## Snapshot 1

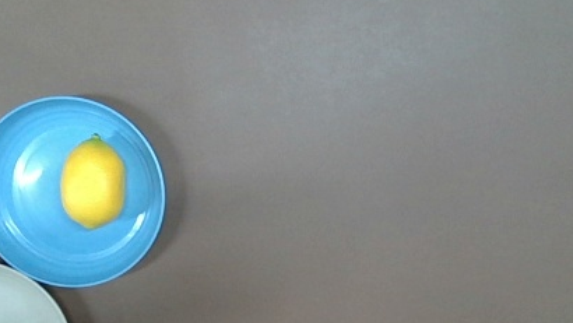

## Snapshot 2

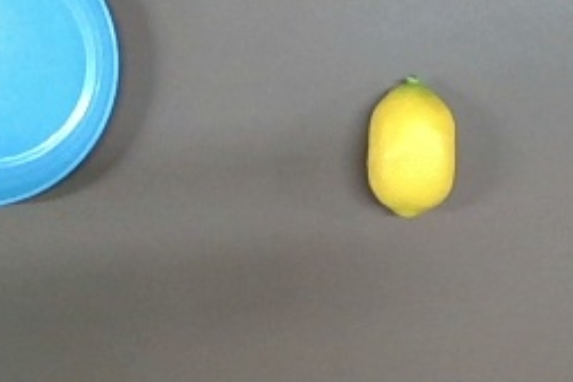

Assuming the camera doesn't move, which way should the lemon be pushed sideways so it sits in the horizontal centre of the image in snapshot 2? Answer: left
